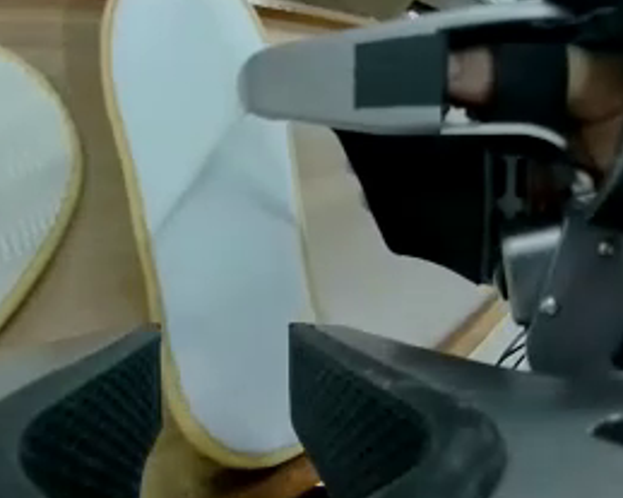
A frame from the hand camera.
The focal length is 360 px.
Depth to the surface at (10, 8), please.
12.4 cm

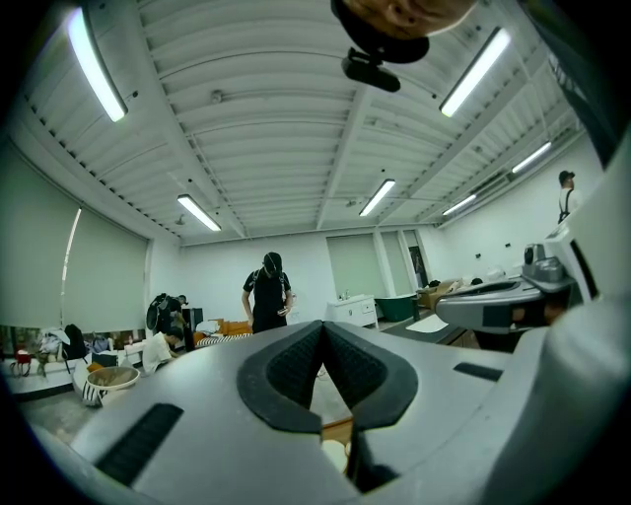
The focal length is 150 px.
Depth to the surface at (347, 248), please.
398.2 cm

